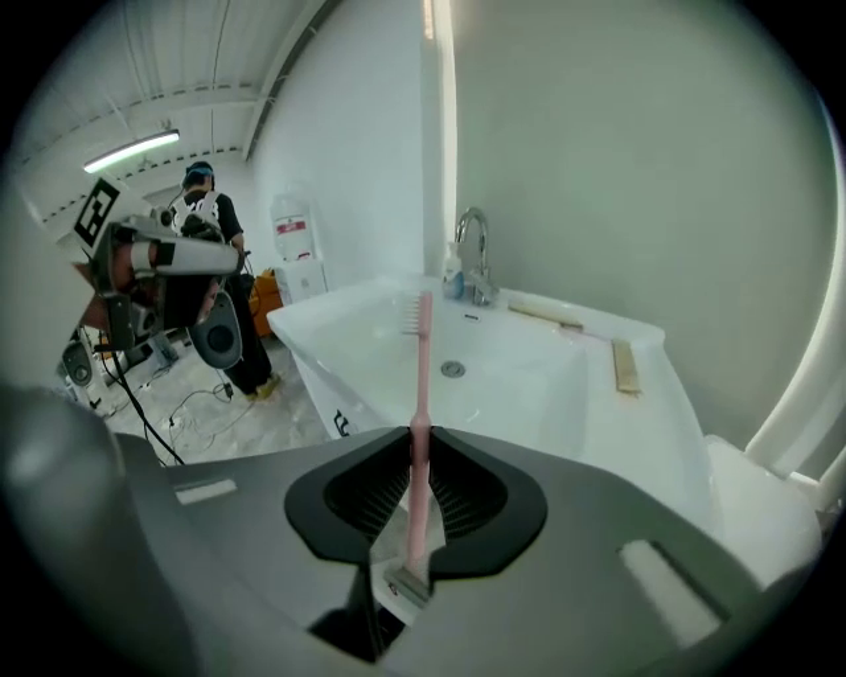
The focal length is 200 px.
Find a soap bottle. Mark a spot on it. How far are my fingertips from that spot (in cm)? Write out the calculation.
Where the fingertips would meet: pixel (412, 426), depth ≈ 10.7 cm
Soap bottle: pixel (454, 278), depth ≈ 56.6 cm
Forward = object depth − fingertip depth = 56.6 − 10.7 = 45.9 cm
Right of the fingertips ≈ 9.0 cm
Down from the fingertips ≈ -20.9 cm
Total distance = √(forward² + right² + down²) = √(45.9² + 9.0² + (-20.9)²) = 51.2 cm
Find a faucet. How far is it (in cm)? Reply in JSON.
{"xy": [480, 275], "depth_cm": 50.0}
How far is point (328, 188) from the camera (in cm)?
92.7
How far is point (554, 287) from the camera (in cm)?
59.6
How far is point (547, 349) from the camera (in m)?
0.440
